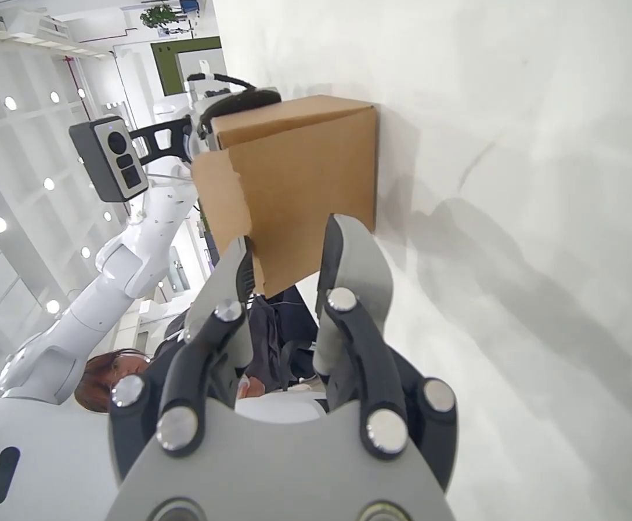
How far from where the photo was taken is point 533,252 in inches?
3.44

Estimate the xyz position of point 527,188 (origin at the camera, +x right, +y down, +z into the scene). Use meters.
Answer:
(0.063, -0.021, 0.082)

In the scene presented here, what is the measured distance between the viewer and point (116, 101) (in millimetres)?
5741

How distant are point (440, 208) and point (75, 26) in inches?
329.63

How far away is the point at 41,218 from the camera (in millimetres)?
4433

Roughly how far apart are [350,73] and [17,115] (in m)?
7.095

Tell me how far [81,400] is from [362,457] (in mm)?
1053

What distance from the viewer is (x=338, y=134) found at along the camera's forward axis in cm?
13.0

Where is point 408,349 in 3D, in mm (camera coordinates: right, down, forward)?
(59, 58, 189)

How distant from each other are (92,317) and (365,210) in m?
0.555

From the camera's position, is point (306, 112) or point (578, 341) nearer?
point (578, 341)

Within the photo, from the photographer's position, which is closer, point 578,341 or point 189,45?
point 578,341

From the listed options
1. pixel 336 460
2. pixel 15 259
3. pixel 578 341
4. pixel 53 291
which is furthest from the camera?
pixel 53 291

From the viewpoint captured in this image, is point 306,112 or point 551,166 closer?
point 551,166

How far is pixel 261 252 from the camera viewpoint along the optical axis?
0.469ft

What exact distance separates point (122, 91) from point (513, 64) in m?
8.267

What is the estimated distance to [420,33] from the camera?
97 millimetres

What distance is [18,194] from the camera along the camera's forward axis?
157.37 inches

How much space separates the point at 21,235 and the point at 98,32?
14.925 feet

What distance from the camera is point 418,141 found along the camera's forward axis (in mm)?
118

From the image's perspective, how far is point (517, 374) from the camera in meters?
0.108

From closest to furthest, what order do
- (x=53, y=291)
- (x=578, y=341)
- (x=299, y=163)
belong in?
(x=578, y=341) < (x=299, y=163) < (x=53, y=291)

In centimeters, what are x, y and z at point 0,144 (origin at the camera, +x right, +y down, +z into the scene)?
(-523.6, -188.7, 367.4)
